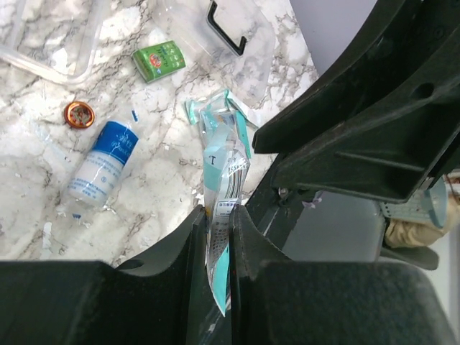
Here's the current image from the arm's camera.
How much is the distance from the white bottle @ (93, 181) to the small green packet @ (157, 61)? -> about 156 millimetres
How wide do my fingers need to spread to hold the white bottle @ (93, 181)? -> about 33 millimetres
Give an estimate of the overall length of the white bottle @ (93, 181). -> about 126 millimetres
Does the small green packet @ (157, 61) measure wider than 80 millimetres across? Reply YES or NO. -> NO
How far away from the viewer does the white bottle @ (93, 181) sit? -> about 243 millimetres
